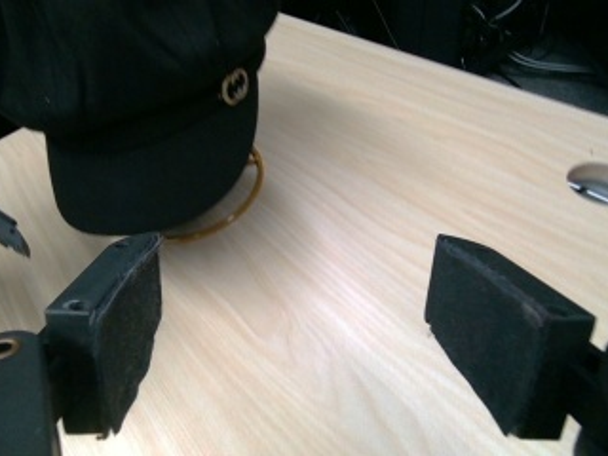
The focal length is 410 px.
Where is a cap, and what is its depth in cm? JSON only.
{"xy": [122, 75], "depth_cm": 22.3}
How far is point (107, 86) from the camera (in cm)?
22.4
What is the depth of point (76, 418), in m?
0.069
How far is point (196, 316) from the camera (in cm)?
31.8
